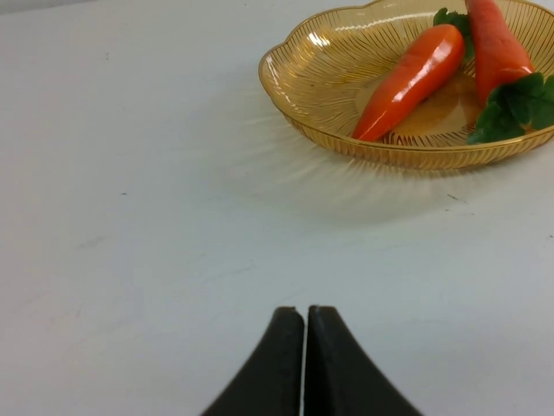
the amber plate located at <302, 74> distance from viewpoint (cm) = 42.7
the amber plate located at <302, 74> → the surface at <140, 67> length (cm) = 18.7
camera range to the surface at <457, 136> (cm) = 36.9
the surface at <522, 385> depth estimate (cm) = 22.8
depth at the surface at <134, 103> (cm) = 46.9
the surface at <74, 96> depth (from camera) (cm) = 49.2
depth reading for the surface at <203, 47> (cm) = 54.5
